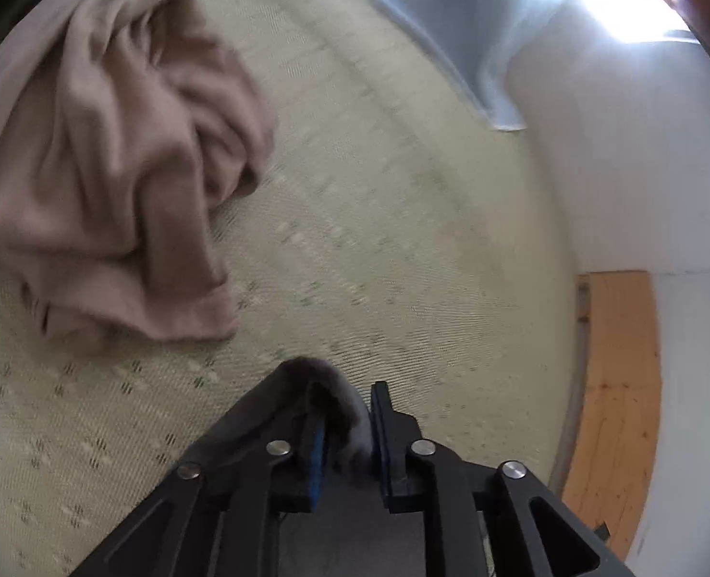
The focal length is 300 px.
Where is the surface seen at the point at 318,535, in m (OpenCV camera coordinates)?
(-0.029, 0.195, 0.173)

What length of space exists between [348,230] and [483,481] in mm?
198

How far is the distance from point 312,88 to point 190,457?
0.297 meters

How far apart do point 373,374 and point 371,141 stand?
212mm

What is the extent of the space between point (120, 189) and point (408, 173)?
10.55 inches

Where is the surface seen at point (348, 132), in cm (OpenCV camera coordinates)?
(-0.5, -14.2, 24.2)

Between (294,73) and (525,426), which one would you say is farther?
(525,426)

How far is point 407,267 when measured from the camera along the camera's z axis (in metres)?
0.271

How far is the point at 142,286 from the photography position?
109 millimetres

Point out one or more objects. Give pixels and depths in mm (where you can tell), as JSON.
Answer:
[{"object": "crumpled beige garment", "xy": [115, 175], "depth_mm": 73}, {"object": "grey garment", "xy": [336, 381]}, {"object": "light blue cloth", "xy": [475, 45]}, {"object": "white wall", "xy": [619, 175]}]

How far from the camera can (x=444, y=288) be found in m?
0.309

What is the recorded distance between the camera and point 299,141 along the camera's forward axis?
208 mm

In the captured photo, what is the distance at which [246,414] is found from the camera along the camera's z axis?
155mm

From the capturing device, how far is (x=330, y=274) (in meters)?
0.213

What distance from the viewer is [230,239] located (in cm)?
16.8

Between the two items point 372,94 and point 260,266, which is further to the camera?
point 372,94

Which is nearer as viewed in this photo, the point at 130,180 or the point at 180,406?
the point at 130,180

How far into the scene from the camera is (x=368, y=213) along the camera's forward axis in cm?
24.5
